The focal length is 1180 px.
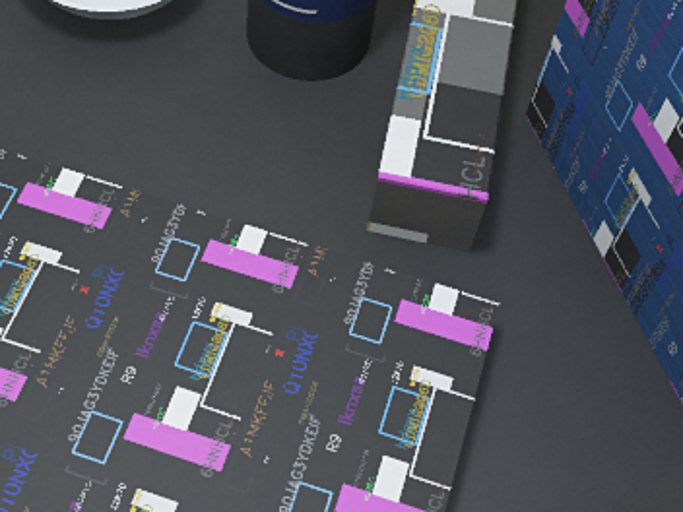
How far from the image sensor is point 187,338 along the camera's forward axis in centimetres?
44.7

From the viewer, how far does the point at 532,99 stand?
0.535m

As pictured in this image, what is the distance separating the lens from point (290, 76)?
0.544 metres

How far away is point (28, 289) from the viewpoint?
0.451 m

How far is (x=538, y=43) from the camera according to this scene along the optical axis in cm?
57.1

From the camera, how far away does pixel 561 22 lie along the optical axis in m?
0.491

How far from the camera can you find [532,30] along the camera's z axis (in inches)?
22.64

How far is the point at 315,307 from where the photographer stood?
460 mm

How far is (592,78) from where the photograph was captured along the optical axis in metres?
0.478
